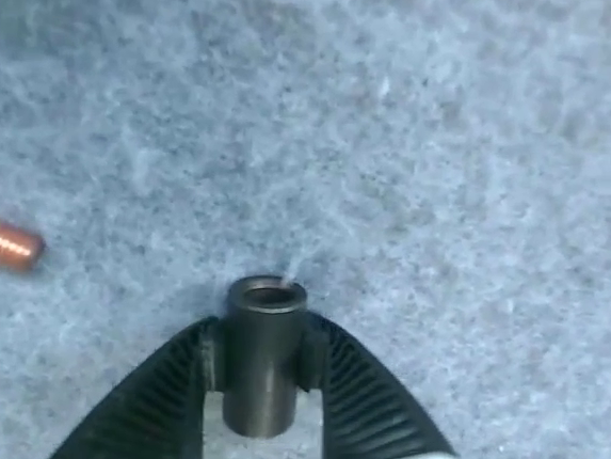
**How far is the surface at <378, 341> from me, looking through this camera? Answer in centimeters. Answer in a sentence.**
The estimated depth of the surface at <378, 341> from the camera is 13.5 cm.

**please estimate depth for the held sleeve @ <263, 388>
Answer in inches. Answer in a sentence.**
Seen from the camera, the held sleeve @ <263, 388> lies at a depth of 4.7 in.

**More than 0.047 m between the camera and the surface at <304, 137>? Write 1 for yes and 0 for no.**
1

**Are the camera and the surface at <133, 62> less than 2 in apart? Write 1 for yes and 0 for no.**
0

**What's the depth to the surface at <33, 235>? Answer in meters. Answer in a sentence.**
The camera sees the surface at <33, 235> at a depth of 0.122 m.

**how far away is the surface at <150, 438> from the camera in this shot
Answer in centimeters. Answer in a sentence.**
The z-distance from the camera to the surface at <150, 438> is 8.6 cm.

